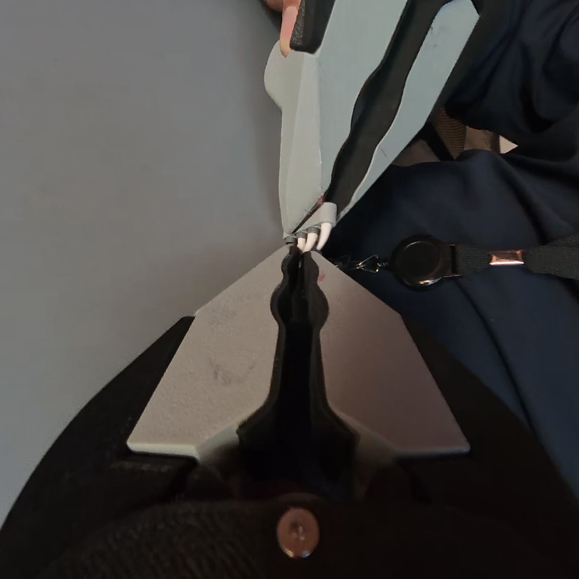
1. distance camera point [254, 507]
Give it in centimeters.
5
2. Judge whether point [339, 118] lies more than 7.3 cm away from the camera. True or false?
True
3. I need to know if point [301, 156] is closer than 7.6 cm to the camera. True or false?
False
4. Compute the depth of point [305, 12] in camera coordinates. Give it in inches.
4
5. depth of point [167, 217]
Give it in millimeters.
129
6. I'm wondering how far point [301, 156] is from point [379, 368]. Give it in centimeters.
8
